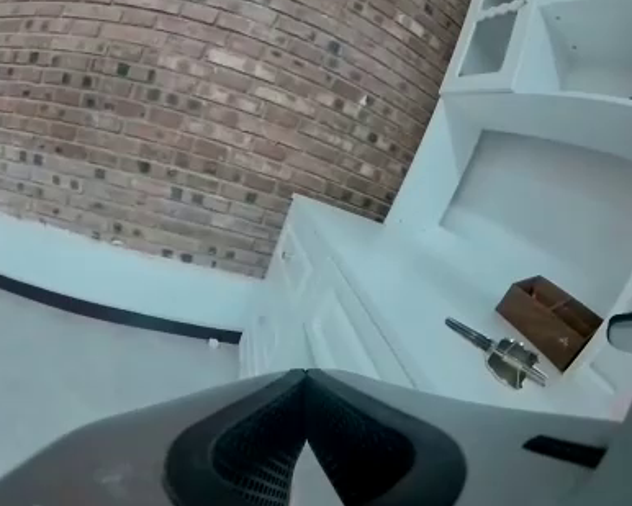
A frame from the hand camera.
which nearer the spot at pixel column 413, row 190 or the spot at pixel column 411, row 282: The spot at pixel column 411, row 282.
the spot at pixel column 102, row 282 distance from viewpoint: 77.5 centimeters.
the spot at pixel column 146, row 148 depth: 65.4 centimeters.
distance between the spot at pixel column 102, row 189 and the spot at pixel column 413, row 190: 108.3 centimeters.
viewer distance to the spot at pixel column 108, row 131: 58.9 centimeters.
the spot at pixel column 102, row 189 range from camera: 66.0 centimeters.
